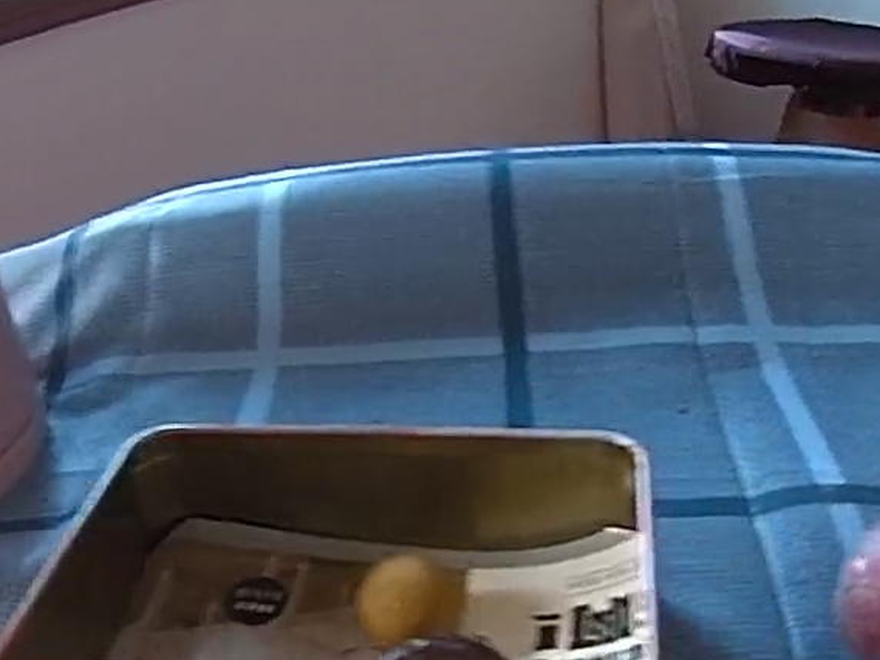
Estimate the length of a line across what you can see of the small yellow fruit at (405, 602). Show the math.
Actual span ≈ 2.9 cm
Edge pixels: (356, 602), (466, 602)
Span in pixels = 466 - 356 = 110 px
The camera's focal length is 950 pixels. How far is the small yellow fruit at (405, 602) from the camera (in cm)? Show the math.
Depth = focal length * actual span / span in pixels = 950 * 2.9 / 110 = 25.0 cm
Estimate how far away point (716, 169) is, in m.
0.412
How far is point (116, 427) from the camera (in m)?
0.363
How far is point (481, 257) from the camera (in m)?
0.402
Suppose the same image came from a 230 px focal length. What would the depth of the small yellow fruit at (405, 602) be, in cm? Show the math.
Depth = focal length * actual span / span in pixels = 230 * 2.9 / 110 = 6.1 cm
